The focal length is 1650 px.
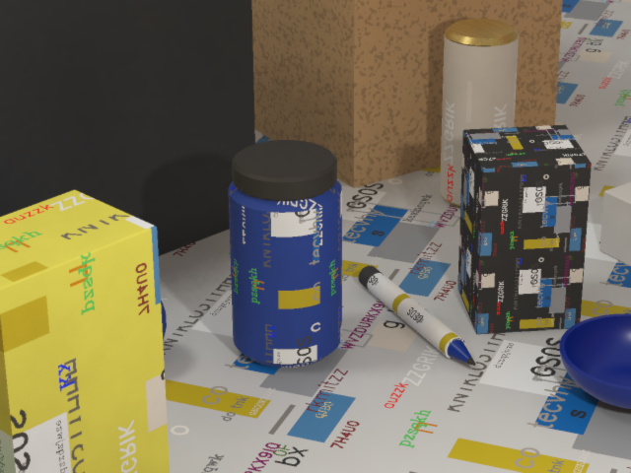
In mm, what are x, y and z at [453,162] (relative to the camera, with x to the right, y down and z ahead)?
(101, -55, 1213)

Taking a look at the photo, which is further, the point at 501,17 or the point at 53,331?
the point at 501,17

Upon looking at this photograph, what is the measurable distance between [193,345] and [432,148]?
1.088 feet

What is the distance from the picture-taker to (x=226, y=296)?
110.4 cm

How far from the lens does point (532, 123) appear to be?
1343 mm

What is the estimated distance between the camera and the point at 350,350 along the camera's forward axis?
1036 millimetres

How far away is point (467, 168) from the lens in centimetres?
105.1

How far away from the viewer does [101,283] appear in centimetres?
78.5

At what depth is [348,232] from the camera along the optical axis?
1193 millimetres

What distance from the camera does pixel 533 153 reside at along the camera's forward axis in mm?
1023

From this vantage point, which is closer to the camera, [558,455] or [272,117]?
[558,455]

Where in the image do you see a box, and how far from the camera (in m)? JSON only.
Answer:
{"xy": [523, 228], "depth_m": 1.023}

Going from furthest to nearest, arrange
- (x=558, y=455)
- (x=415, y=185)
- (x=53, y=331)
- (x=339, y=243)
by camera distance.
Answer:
(x=415, y=185), (x=339, y=243), (x=558, y=455), (x=53, y=331)

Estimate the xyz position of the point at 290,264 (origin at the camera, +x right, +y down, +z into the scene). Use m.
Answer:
(-0.015, 0.017, 0.980)

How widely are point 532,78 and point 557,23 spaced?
48 mm

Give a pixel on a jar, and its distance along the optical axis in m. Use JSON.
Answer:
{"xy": [286, 252], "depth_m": 0.976}

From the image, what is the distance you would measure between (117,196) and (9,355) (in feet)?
1.208

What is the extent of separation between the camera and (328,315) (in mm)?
1008

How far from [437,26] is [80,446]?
1.822 feet
